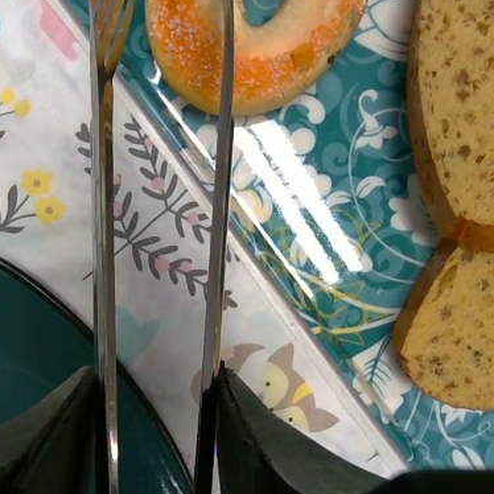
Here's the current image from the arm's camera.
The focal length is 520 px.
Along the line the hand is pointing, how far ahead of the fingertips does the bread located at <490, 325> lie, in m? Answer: 0.060 m.
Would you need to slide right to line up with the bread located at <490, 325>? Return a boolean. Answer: True
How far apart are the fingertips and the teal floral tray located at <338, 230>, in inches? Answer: 5.4 in.
